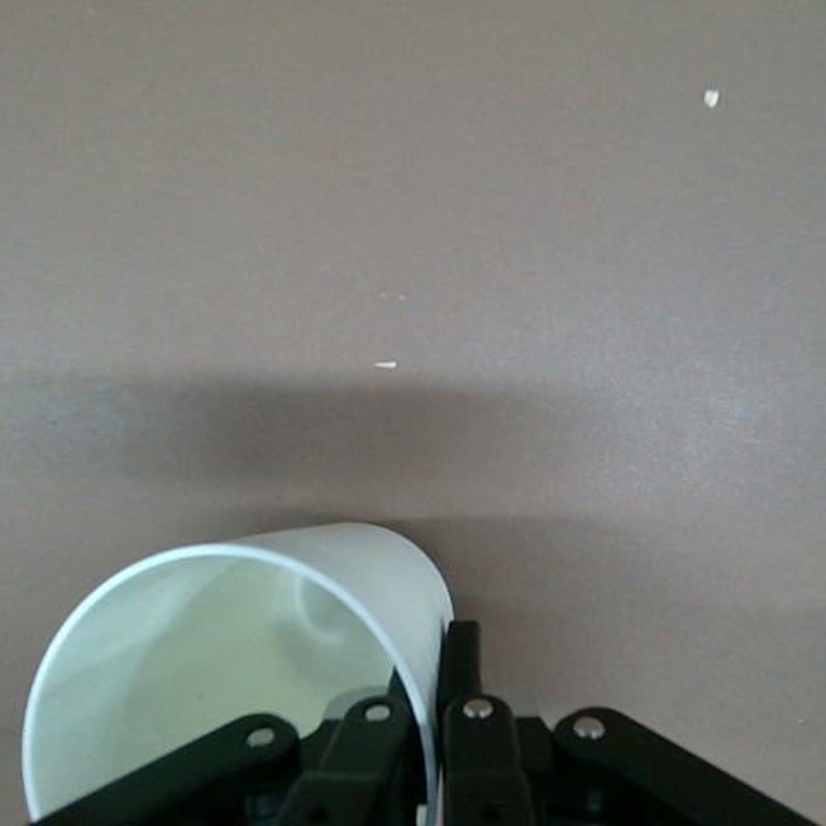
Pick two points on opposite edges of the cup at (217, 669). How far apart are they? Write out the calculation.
True size: about 7.8 cm
Opposite edges: (35, 678), (437, 659)
Size in pixels = sqrt((437 - 35)^2 + (678 - 659)^2) = 402 px
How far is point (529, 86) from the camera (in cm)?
20.0
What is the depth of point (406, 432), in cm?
19.9
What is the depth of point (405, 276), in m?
0.200
